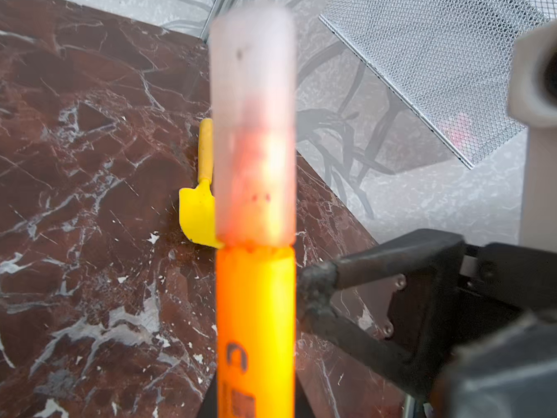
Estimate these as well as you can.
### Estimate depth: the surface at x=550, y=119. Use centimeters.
around 10.3 cm

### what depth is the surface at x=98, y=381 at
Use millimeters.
around 172 mm

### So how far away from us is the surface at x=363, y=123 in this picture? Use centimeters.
around 60.7 cm

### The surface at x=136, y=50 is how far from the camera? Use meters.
around 0.444 m

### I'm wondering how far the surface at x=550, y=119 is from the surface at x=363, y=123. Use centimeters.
around 53.0 cm

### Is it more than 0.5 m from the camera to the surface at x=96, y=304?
nope

